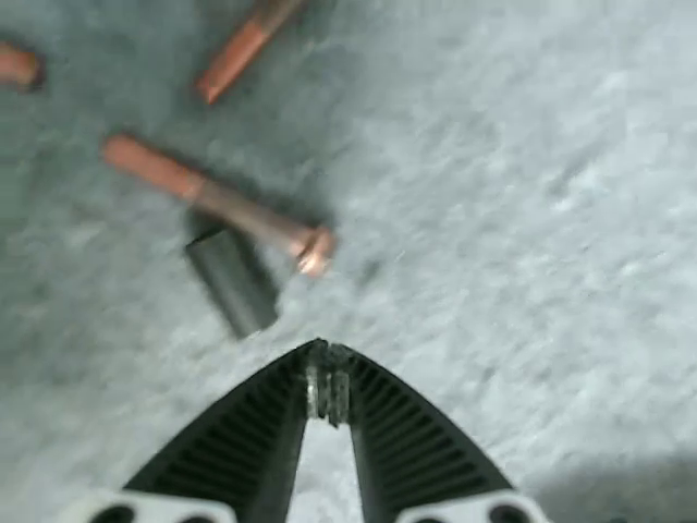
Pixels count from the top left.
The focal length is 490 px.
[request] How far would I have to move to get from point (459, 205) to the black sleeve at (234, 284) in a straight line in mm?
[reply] Roughly 80 mm
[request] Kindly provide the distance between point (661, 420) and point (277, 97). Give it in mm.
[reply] Roughly 194 mm
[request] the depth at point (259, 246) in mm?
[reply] Roughly 163 mm
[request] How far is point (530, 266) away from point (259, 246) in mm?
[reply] Roughly 97 mm
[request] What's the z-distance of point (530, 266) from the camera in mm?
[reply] Roughly 179 mm
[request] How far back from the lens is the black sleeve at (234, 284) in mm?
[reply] Roughly 151 mm
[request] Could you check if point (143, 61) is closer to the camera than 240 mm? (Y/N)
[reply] Y
